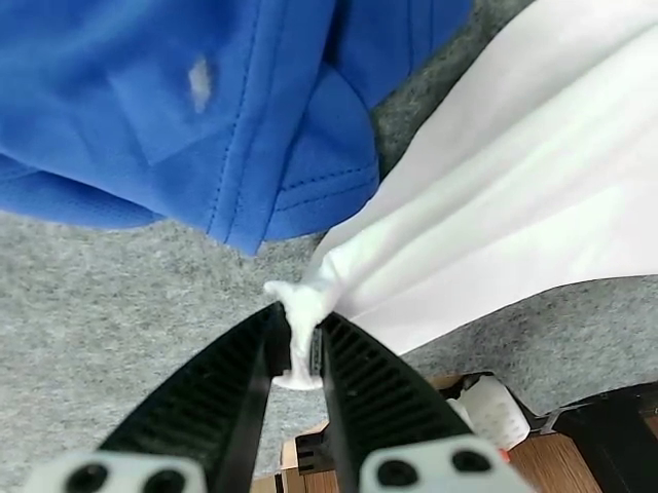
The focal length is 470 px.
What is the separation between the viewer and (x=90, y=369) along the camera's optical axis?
0.197 metres

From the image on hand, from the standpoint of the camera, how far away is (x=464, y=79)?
0.446 ft

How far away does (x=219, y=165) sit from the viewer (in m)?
0.119

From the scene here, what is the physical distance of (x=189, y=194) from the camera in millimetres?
123

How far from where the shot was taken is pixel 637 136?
149 mm

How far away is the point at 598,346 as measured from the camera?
24.6 cm

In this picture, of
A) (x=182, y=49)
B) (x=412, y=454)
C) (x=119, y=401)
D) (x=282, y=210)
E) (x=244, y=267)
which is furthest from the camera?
(x=119, y=401)

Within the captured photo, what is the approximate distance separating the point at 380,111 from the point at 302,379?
0.083m

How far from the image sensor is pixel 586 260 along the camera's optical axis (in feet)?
0.610

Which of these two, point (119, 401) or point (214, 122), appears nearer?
point (214, 122)

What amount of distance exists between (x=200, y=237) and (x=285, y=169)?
5.1cm

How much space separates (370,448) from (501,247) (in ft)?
0.373

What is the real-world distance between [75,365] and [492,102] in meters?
0.186

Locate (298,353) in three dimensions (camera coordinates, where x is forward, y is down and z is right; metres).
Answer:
(0.130, 0.031, -0.005)

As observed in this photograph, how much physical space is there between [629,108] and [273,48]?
0.109 metres

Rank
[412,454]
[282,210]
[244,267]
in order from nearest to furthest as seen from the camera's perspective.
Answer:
[412,454] → [282,210] → [244,267]

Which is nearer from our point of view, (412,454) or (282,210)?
(412,454)

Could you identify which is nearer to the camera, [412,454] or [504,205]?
[412,454]

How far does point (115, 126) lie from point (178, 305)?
0.300 ft

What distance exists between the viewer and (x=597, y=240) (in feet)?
0.593

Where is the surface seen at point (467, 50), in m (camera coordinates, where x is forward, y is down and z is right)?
(0.134, -0.054, 0.043)

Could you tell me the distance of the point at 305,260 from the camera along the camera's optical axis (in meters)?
0.176

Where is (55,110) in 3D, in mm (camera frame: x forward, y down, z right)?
(98, -27, -55)
